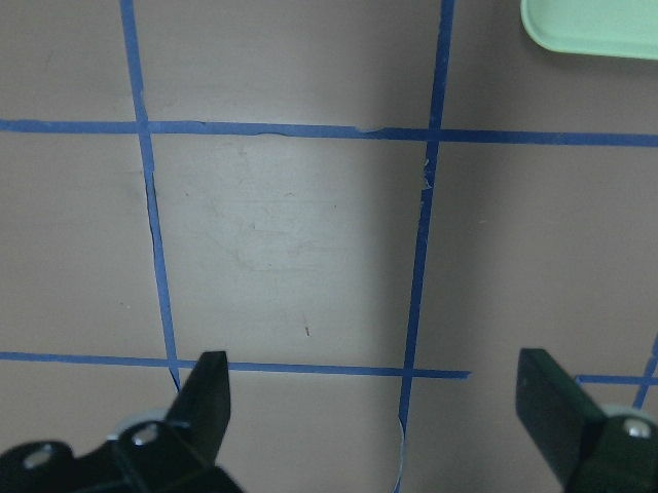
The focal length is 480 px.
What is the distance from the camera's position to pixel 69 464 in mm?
94

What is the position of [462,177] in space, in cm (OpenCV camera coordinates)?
(10.5, -5.7, 40.6)

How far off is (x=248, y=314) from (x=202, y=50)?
237 millimetres

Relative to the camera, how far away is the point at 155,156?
0.407 m

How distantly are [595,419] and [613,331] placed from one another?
0.412 metres

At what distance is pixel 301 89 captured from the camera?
0.383 meters

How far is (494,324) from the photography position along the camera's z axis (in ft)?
1.511

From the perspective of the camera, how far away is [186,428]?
0.355ft

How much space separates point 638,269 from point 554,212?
101 millimetres

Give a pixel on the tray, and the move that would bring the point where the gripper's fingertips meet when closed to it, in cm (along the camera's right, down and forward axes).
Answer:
(591, 27), offset (17.9, -20.2, 20.0)

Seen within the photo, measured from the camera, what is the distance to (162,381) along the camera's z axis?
49.8cm

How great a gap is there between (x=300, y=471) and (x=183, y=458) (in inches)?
19.73

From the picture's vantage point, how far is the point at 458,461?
52.9cm

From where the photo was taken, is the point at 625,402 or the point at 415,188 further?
the point at 625,402

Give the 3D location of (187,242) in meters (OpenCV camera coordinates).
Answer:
(-0.136, -0.002, 0.436)

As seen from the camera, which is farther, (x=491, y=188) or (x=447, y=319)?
(x=447, y=319)

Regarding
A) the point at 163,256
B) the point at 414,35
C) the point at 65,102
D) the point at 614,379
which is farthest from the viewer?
the point at 614,379

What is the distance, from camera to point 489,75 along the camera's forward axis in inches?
14.76
